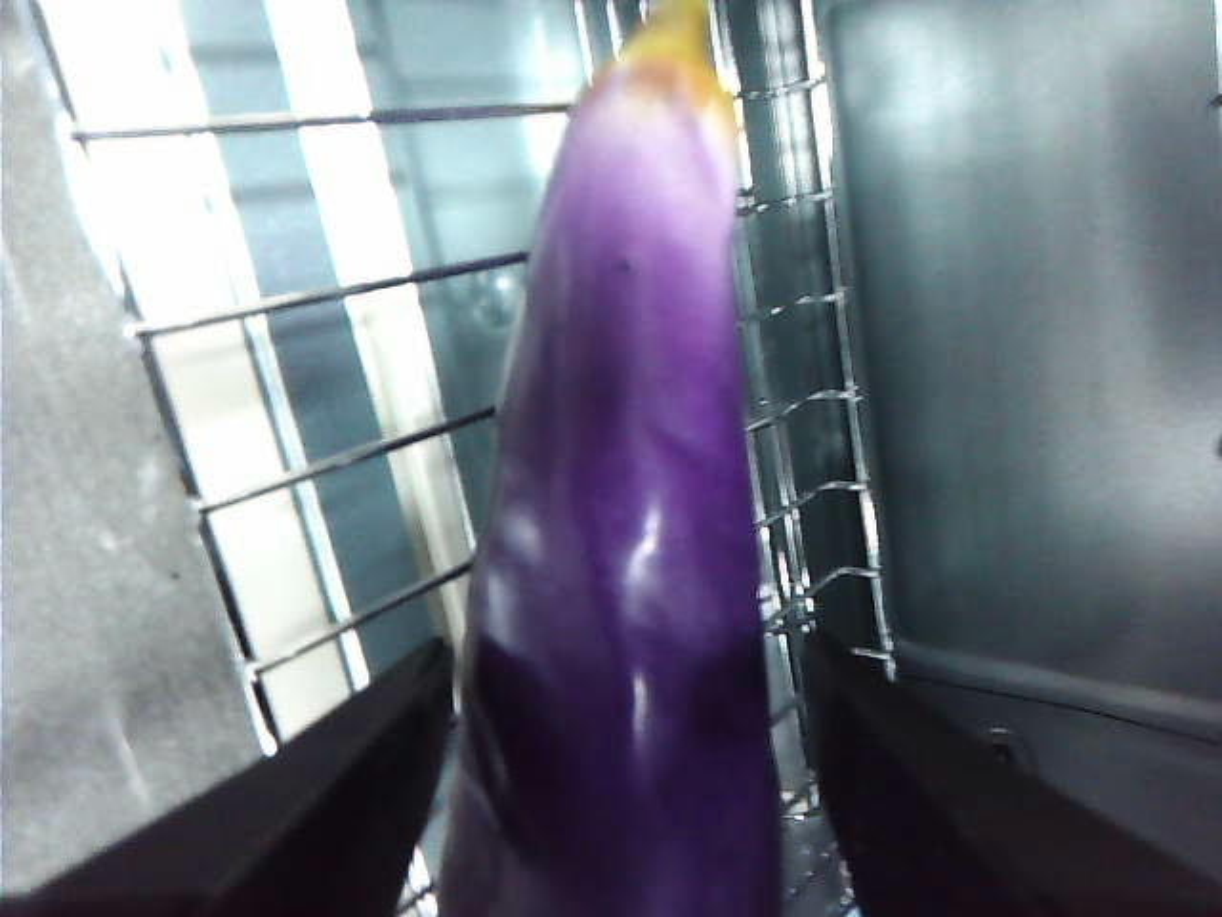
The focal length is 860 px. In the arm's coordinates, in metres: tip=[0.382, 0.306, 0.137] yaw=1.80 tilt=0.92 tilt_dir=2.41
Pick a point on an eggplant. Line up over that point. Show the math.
Eggplant: pixel (621, 575)
Spot straight below the gripper: (633, 662)
Gap right in the picture ≈ -0.010 m
Gap up in the picture ≈ 0.013 m
Picture right, in the arm's axes = (cos(yaw), sin(yaw)) = (cos(1.80), sin(1.80)) = (-0.227, 0.974)
Picture up, in the arm's axes = (-sin(yaw), cos(yaw)) = (-0.974, -0.227)
Move = gap right × picture right + gap up × picture up = -0.010 × (-0.227, 0.974) + 0.013 × (-0.974, -0.227) = (-0.010, -0.013) m
Target = tip + move = (0.382, 0.306) + (-0.010, -0.013) = (0.372, 0.293) m
Length of the move = √((-0.010)² + (-0.013)²) = 0.016 m
Lined up already (within 0.02 m)? 0.016 < 0.02, so yes
